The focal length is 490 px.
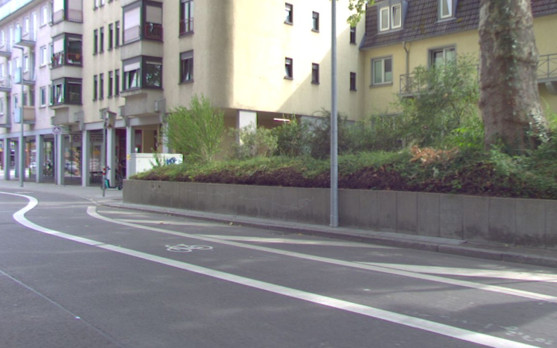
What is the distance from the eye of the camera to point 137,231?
11.7 meters

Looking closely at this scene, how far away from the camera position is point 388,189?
10335 millimetres

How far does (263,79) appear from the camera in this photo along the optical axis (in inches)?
908

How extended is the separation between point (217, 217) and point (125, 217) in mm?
2910

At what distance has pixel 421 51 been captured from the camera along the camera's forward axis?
83.2 ft

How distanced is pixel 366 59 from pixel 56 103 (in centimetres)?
1933

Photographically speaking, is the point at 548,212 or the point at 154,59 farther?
the point at 154,59

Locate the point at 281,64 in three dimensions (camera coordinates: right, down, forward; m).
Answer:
(0.19, -5.12, 23.75)

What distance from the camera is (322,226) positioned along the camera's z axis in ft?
36.8

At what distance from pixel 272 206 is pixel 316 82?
1384cm

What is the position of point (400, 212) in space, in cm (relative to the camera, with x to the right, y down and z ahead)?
(249, 77, 990)

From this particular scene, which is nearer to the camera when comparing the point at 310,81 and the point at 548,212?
the point at 548,212

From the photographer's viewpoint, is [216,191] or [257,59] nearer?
[216,191]

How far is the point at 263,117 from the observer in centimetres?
2549

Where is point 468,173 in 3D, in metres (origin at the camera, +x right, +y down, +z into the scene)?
(3.59, -0.01, 9.04)

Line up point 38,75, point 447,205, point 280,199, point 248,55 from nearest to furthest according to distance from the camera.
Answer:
point 447,205 → point 280,199 → point 248,55 → point 38,75

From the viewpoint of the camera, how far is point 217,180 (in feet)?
49.5

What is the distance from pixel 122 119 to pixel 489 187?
22322 millimetres

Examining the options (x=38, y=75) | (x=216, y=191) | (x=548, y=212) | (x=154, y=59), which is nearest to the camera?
(x=548, y=212)

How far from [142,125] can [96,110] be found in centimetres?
539

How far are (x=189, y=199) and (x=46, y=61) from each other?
25900 mm

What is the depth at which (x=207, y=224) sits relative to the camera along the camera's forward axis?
43.8ft

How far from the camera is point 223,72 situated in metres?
21.7
